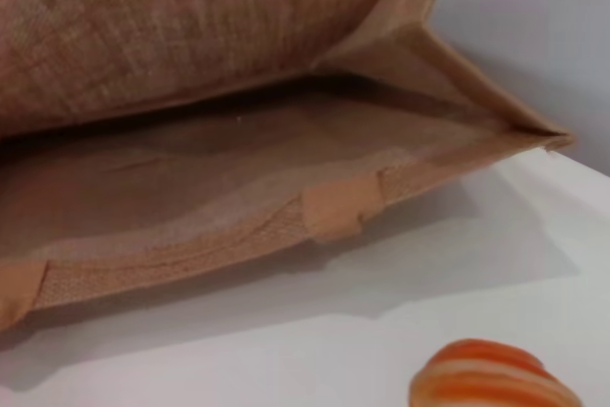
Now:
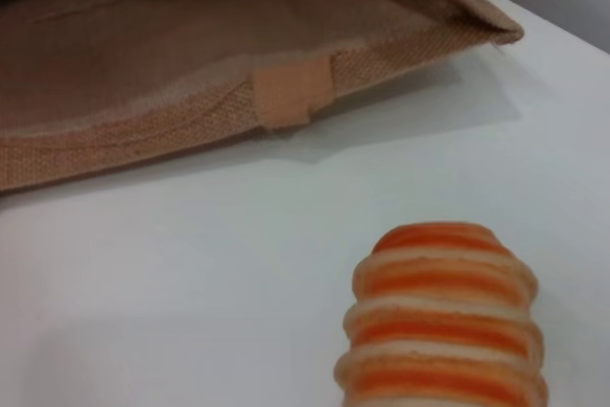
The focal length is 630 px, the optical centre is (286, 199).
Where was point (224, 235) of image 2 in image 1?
[268, 345]
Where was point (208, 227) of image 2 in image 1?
[253, 337]
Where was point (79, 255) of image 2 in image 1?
[133, 364]
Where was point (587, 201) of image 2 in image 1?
out of view
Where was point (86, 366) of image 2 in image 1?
out of view
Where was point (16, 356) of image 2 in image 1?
out of view
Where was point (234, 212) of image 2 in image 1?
[277, 323]
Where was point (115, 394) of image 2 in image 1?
out of view
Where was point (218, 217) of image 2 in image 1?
[263, 327]
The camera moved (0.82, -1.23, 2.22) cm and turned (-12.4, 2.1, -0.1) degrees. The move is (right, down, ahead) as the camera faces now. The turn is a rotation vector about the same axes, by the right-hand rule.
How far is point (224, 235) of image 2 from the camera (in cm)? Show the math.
In image 1: (268, 345)
Lens distortion: small
With the camera's turn undone = (268, 345) rotated by (12.4, -2.1, 0.1) degrees = (245, 206)
Shift in y = 206 - 235 = -29 px
Pixels from centre = 206 - 199 = 7 px
Depth = (focal length * move down - pixels from centre * move ahead) / shift = (630 * (-1.23) - 7 * 2.22) / (-29) = (-774.9 - 15.54) / (-29) = -790.44 / (-29) = 27.3 cm
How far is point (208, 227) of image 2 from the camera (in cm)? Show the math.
In image 1: (253, 337)
Lens distortion: small
With the camera's turn undone = (253, 337) rotated by (12.4, -2.1, 0.1) degrees = (231, 199)
Shift in y = 199 - 227 = -28 px
Pixels from centre = 199 - 199 = 0 px
Depth = (focal length * move down - pixels from centre * move ahead) / shift = (630 * (-1.23) - 0 * 2.22) / (-28) = (-774.9 - 0) / (-28) = -774.9 / (-28) = 27.7 cm
